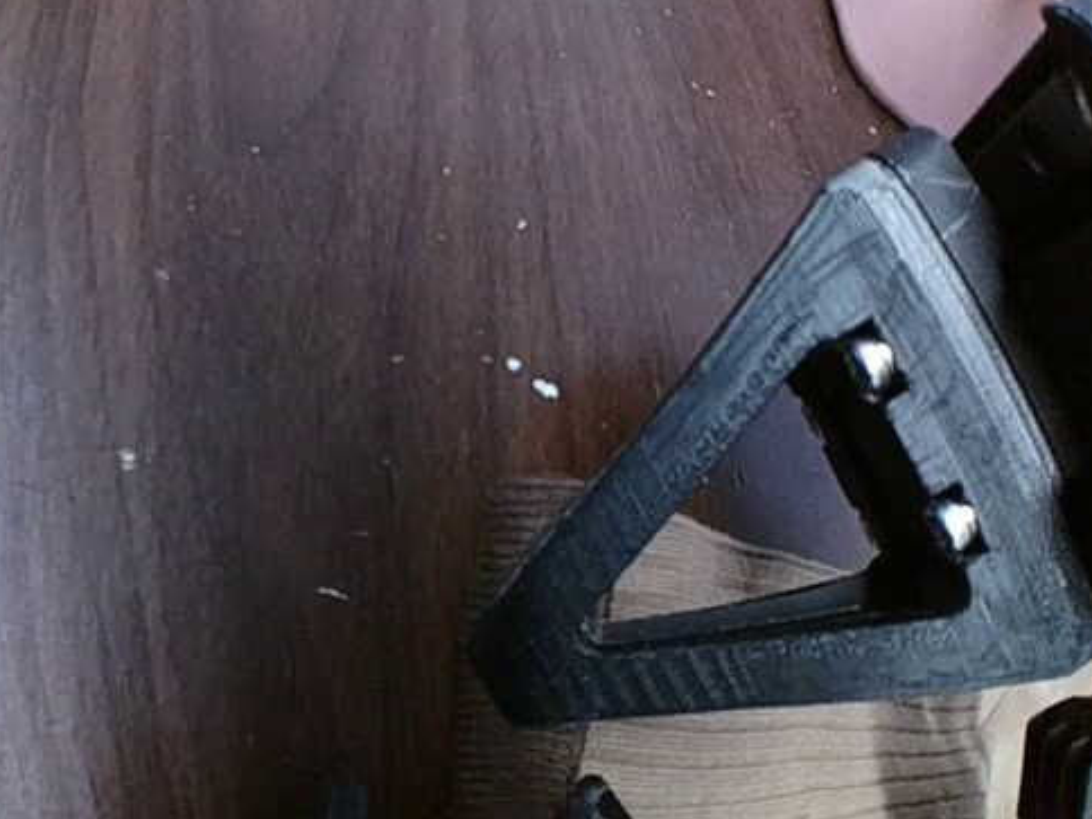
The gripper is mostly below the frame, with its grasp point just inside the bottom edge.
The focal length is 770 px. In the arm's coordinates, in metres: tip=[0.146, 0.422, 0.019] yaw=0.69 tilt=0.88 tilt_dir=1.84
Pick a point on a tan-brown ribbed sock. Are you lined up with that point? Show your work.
Tan-brown ribbed sock: at (797, 817)
Where the gripper would land if lowered straight down: (431, 800)
Offset right in the picture ~ 0.072 m
Offset up in the picture ~ -0.013 m
Picture right, in the arm's axes = (cos(yaw), sin(yaw)) = (cos(0.69), sin(0.69)) = (0.771, 0.637)
Picture up, in the arm's axes = (-sin(yaw), cos(yaw)) = (-0.637, 0.771)
Move = offset right * picture right + offset up * picture up = 0.072 * (0.771, 0.637) + (-0.013) * (-0.637, 0.771) = (0.064, 0.036) m
Target = tip + move = (0.146, 0.422) + (0.064, 0.036) = (0.210, 0.458) m
Distance to move = sqrt(0.064**2 + 0.036**2) = 0.073 m
Lined up (within 0.02 m)? 0.073 >= 0.02, so no
